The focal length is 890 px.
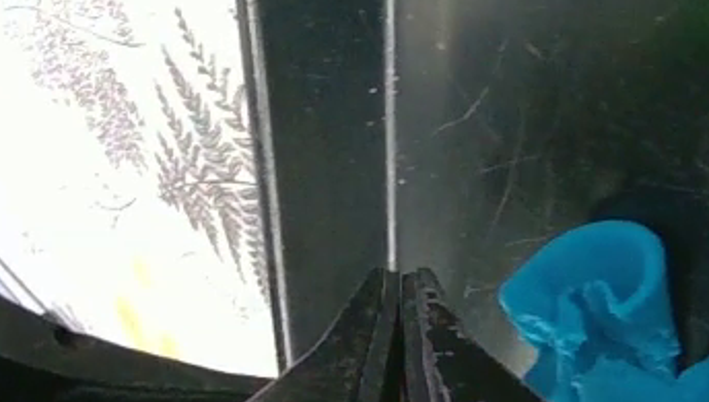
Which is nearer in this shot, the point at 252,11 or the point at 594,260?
the point at 594,260

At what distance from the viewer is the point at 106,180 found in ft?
1.16

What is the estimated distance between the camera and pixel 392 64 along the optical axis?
174mm

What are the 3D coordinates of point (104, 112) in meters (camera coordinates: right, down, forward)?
(-0.089, -0.032, 0.324)

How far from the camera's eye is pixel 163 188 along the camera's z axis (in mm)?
306

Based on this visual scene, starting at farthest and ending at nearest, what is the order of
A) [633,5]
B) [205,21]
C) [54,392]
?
[205,21]
[54,392]
[633,5]

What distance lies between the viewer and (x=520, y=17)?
0.466ft

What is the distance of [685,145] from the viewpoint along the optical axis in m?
0.13

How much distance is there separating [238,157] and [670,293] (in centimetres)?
13.8

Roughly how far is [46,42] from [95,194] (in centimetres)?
6.5

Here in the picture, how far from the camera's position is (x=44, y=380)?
200 millimetres

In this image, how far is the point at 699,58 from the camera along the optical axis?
11.8cm

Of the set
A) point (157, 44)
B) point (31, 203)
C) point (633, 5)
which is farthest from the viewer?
point (31, 203)

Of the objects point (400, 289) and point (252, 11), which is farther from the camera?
point (252, 11)

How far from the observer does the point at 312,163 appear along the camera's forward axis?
0.597ft

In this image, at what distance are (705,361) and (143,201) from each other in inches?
9.16

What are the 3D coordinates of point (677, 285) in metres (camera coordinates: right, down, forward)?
(0.051, 0.013, 0.138)

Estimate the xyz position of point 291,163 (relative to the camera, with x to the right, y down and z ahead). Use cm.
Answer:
(-1.2, -0.8, 18.0)

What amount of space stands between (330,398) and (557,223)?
0.254 ft

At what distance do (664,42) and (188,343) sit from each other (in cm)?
26.6

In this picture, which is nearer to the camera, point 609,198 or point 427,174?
point 609,198

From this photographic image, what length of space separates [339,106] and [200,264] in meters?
0.14

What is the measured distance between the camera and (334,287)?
20.3 centimetres
